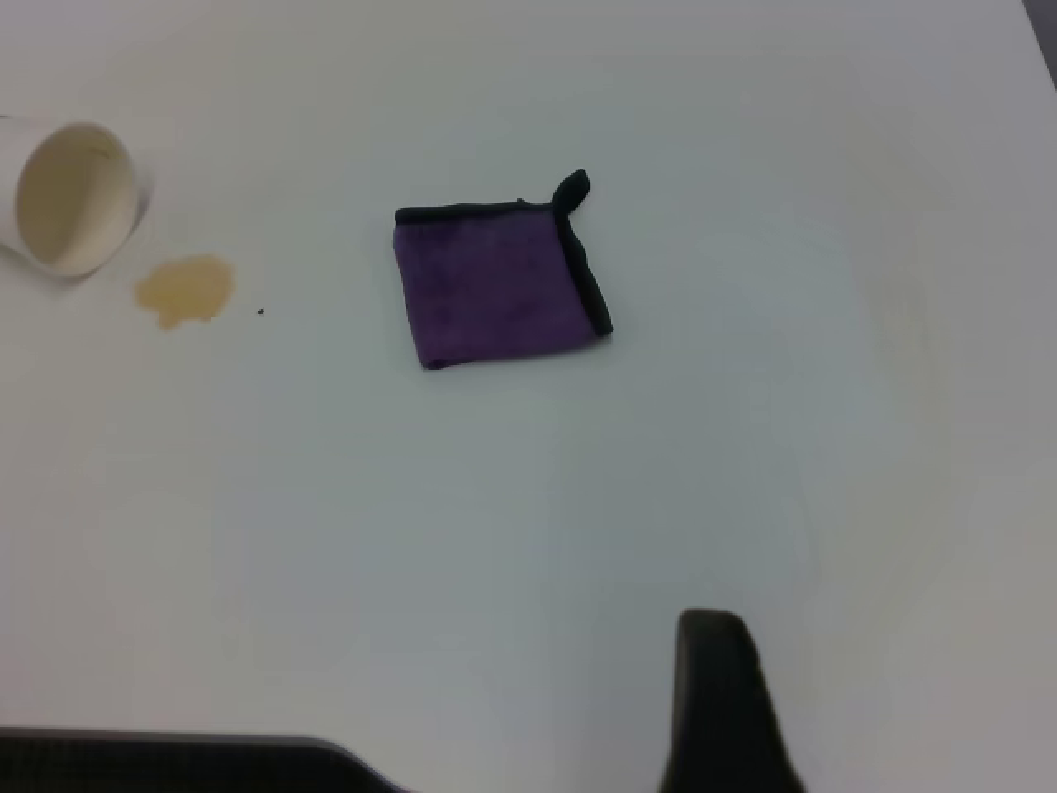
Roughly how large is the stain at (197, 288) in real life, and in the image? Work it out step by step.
Actual size ≈ 5.6 cm
Endpoints: (137, 302), (234, 281)
Size in pixels = √((234 − 137)² + (302 − 281)²) = 99 px
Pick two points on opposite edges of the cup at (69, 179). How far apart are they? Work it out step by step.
Actual size ≈ 8.8 cm
Endpoints: (69, 123), (69, 275)
Size in pixels = 275 − 123 = 152 px
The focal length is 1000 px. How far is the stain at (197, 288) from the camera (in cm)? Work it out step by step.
Depth = focal length × actual size ÷ size in pixels = 1000 × 5.6 ÷ 99 = 56.6 cm
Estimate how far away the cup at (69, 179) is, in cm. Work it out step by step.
Depth = focal length × actual size ÷ size in pixels = 1000 × 8.8 ÷ 152 = 57.9 cm
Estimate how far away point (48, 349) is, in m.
0.571
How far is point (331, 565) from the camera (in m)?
0.503
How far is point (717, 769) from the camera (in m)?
0.090
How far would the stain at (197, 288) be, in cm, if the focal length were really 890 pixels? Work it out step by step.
Depth = focal length × actual size ÷ size in pixels = 890 × 5.6 ÷ 99 = 50.3 cm
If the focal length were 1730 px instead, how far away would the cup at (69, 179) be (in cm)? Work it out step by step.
Depth = focal length × actual size ÷ size in pixels = 1730 × 8.8 ÷ 152 = 100.2 cm
